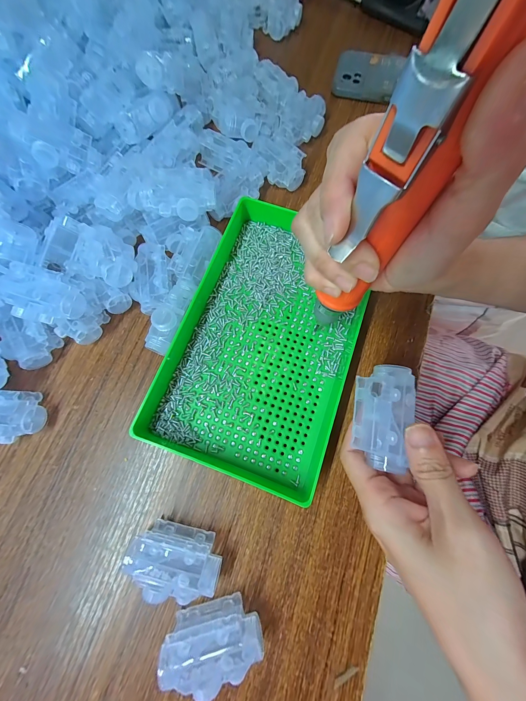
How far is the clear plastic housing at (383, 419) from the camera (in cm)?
18.1
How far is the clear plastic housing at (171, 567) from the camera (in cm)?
20.5
